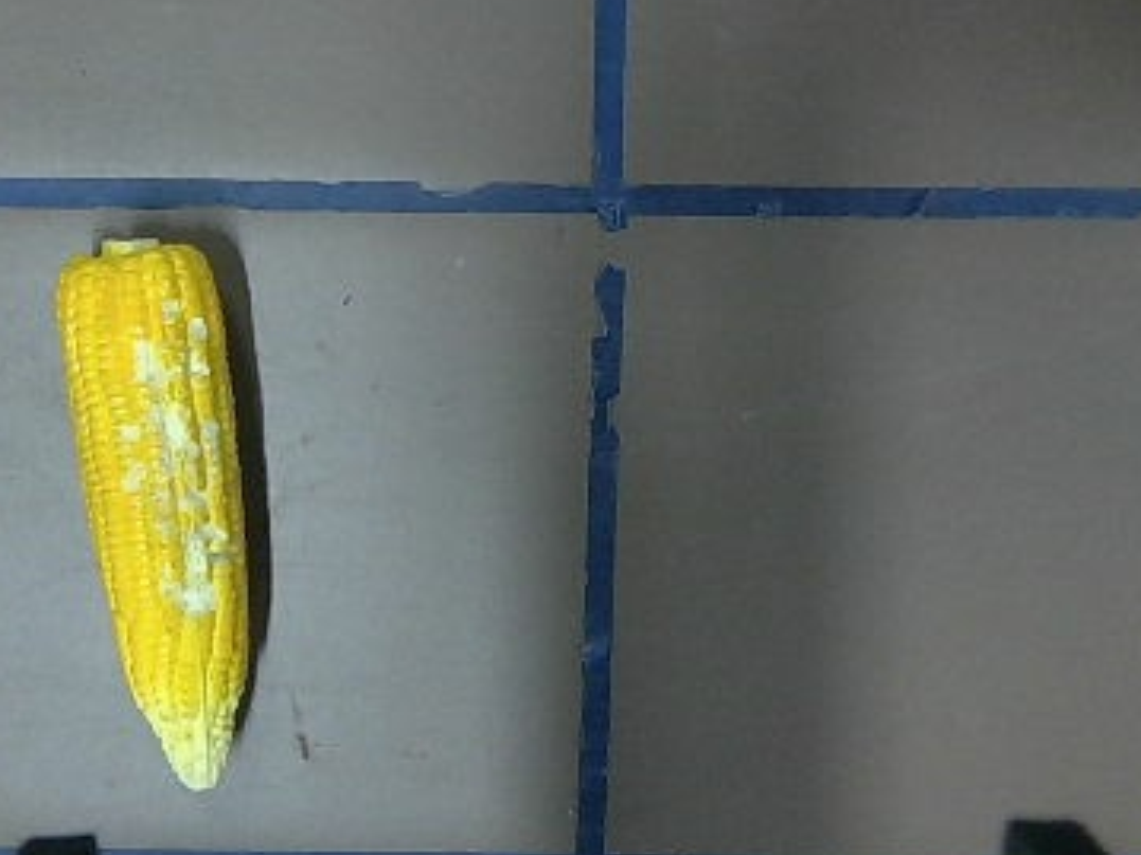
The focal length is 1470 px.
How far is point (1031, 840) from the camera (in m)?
0.14
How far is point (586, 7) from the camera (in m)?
0.48
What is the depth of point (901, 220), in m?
0.49
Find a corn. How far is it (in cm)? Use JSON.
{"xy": [157, 510], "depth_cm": 47.3}
